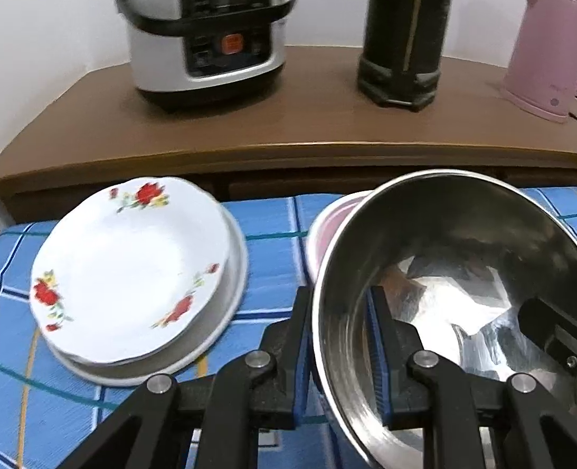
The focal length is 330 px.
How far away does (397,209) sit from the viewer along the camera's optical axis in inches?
4.96

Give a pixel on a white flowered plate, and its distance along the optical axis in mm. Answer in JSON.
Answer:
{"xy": [123, 266], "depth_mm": 257}

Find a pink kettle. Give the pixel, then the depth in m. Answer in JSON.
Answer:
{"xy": [556, 50], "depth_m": 0.317}

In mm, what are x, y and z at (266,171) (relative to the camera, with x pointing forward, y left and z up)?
(334, 23, 65)

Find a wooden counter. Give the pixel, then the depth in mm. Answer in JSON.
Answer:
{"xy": [313, 119], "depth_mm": 347}

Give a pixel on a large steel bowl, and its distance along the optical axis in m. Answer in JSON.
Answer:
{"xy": [466, 272], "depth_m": 0.138}

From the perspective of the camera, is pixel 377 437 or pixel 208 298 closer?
pixel 377 437

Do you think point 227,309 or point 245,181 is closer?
point 227,309

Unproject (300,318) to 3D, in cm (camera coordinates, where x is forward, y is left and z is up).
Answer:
(9.8, -0.3, -2.6)

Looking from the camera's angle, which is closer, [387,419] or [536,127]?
[387,419]

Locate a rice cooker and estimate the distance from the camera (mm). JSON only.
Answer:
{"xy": [207, 24], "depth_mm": 273}

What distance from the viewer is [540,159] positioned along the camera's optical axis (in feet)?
1.078

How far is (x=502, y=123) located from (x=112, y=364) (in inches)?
19.99

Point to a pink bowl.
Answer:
(334, 219)

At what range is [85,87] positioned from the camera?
1.609ft

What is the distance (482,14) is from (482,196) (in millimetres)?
702

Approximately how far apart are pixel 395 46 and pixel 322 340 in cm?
35.3

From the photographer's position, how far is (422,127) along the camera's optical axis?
339 mm

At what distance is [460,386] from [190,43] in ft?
1.166

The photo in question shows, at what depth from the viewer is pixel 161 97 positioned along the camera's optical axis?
1.114 ft

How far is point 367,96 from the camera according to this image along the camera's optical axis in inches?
15.52

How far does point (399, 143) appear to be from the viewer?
0.313m

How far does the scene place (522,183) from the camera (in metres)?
0.357
